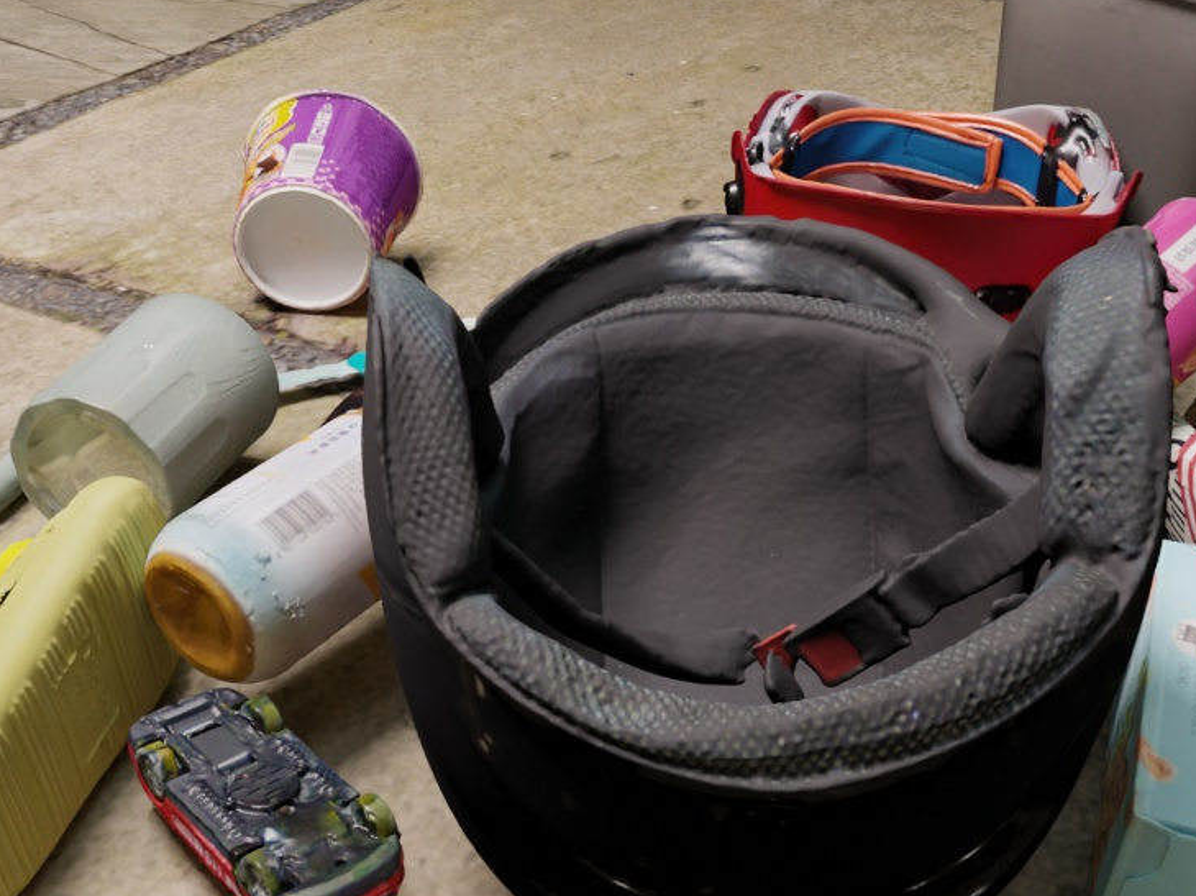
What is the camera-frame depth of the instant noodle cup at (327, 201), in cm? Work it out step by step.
Edge pixels: (327, 91), (327, 312)
Actual size across the view ≈ 13.1 cm
Size in the image = 312 - 91 = 221 px
Focal length ≈ 1510 px
Distance from the camera = focal length × actual size / size in the image = 1510 × 13.1 / 221 = 89.5 cm
